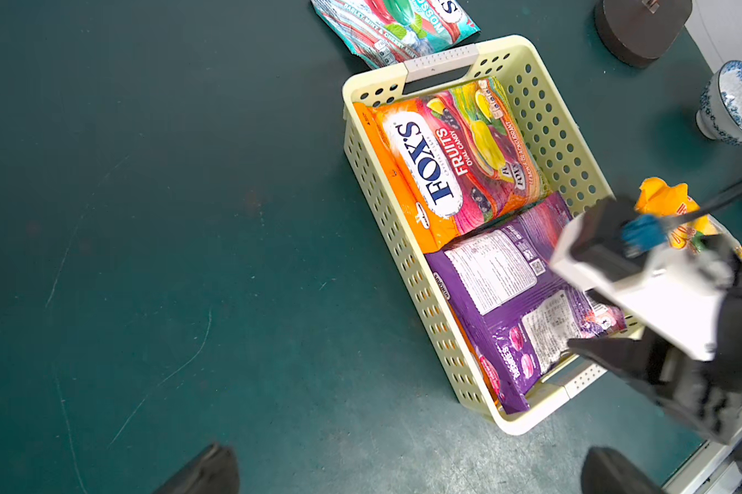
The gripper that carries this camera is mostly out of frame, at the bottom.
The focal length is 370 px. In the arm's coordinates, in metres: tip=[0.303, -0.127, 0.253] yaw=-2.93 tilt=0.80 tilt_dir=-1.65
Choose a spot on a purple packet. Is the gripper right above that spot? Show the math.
Purple packet: at (521, 311)
Going straight down, the gripper lands at: (329, 403)
Error right in the picture ≈ 0.145 m
Error up in the picture ≈ 0.069 m
Picture right, in the arm's axes = (cos(yaw), sin(yaw)) = (cos(-2.93), sin(-2.93)) = (-0.978, -0.210)
Picture up, in the arm's axes = (-sin(yaw), cos(yaw)) = (0.210, -0.978)
Move = error right * picture right + error up * picture up = 0.145 * (-0.978, -0.210) + 0.069 * (0.210, -0.978) = (-0.127, -0.098) m
New position = tip + move = (0.303, -0.127) + (-0.127, -0.098) = (0.176, -0.225) m
Length of the move = sqrt((-0.127)^2 + (-0.098)^2) = 0.160 m
Lined up (within 0.02 m)? 0.160 >= 0.02, so no
